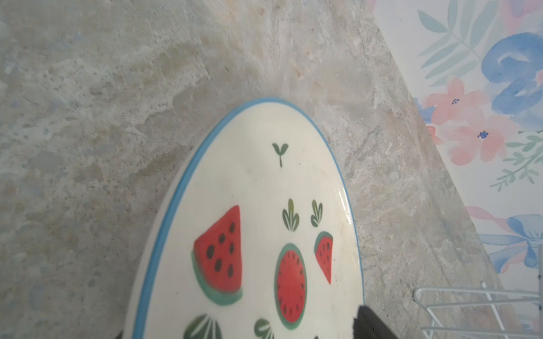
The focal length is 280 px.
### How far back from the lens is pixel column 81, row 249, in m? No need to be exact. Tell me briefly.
Seen from the camera, pixel column 81, row 249 lies at a depth of 0.12 m.

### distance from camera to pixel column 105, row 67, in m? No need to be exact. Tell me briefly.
Pixel column 105, row 67 has a depth from the camera of 0.14 m.

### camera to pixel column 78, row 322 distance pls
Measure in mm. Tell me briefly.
Pixel column 78, row 322 sits 117 mm from the camera.

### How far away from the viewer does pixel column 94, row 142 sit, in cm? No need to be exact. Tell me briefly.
In camera coordinates, pixel column 94, row 142 has a depth of 13 cm.

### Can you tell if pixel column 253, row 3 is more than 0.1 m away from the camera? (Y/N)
Y

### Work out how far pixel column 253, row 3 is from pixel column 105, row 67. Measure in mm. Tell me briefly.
From pixel column 253, row 3 to pixel column 105, row 67 it is 133 mm.

